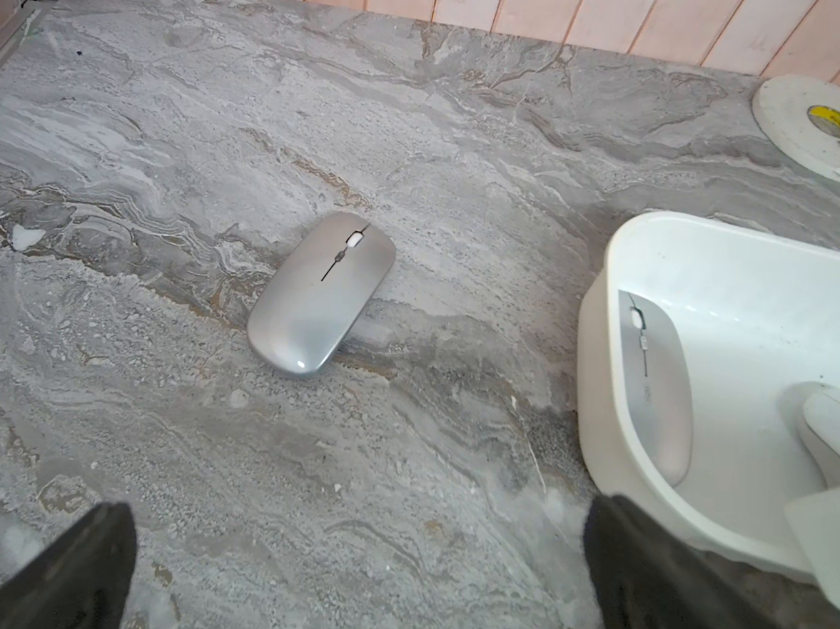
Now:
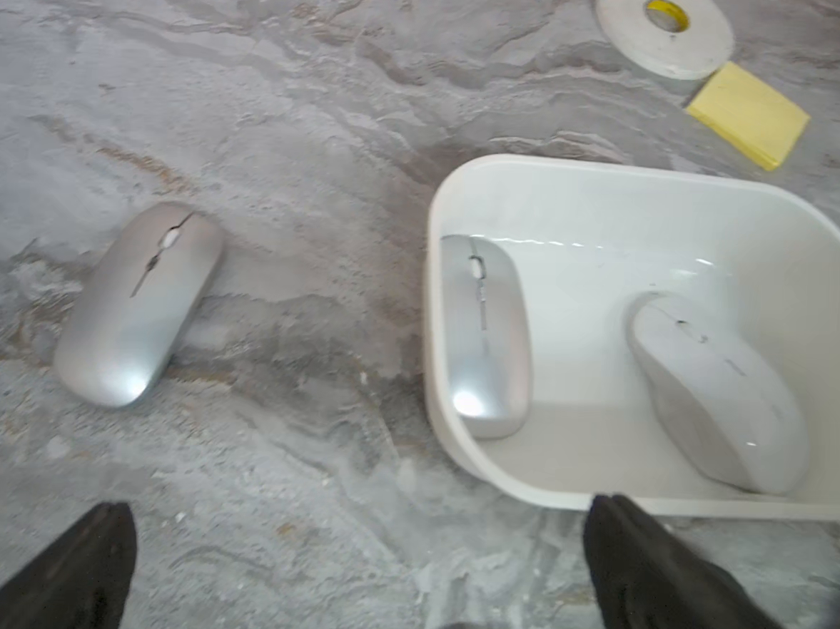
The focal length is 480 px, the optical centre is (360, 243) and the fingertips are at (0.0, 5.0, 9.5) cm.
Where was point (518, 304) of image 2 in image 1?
[679, 363]
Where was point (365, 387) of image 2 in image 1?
[514, 411]
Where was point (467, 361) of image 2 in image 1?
[634, 402]
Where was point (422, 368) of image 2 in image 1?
[575, 404]
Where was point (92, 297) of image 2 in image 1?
[283, 279]
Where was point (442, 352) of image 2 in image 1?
[621, 386]
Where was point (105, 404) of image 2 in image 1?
[286, 370]
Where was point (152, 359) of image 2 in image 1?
[330, 341]
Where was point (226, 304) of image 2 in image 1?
[390, 309]
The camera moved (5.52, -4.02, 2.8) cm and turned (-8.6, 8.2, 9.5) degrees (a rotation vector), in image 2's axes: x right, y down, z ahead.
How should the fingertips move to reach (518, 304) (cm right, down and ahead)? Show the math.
Same point in image 1: (679, 363)
Lens distortion: small
Without the rotation = (679, 363) rotated by (8.6, -8.2, -9.5) degrees = (592, 239)
Parallax in x = 592 - 518 = 74 px
Pixels from centre = 592 - 360 = 232 px
Depth = (focal length × move right - pixels from centre × move ahead) / parallax = (480 × 5.52 - 232 × 2.8) / 74 = (2649.6 - 649.6) / 74 = 2000 / 74 = 27.0 cm
Right of the camera = (x - centre x) × depth / focal length = (518 - 360) × 27.0 / 480 = 8.9 cm
Down from the camera = (y - centre y) × depth / focal length = (304 - 243) × 27.0 / 480 = 3.4 cm
From the fingertips = (right, down, depth) - fingertips = (8.9, 3.4, 27.0) - (0.0, 5.0, 9.5) = (8.9, -1.6, 17.5) cm
Would the fingertips close on that exact spot? no
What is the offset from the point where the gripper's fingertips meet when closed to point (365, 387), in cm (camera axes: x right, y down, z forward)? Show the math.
Same point in image 1: (514, 411)
Lens distortion: small
Without the rotation = (514, 411) rotated by (8.6, -8.2, -9.5) degrees = (455, 309)
Parallax in x = 455 - 365 = 90 px
Pixels from centre = 455 - 360 = 95 px
Depth = (focal length × move right - pixels from centre × move ahead) / parallax = (480 × 5.52 - 95 × 2.8) / 90 = (2649.6 - 266) / 90 = 2383.6 / 90 = 26.5 cm
Right of the camera ≈ 0.2 cm
Down from the camera ≈ 7.4 cm
From the fingertips = (right, down, depth) - fingertips = (0.2, 7.4, 26.5) - (0.0, 5.0, 9.5) = (0.2, 2.4, 17.0) cm
Would the fingertips close on that exact spot? no
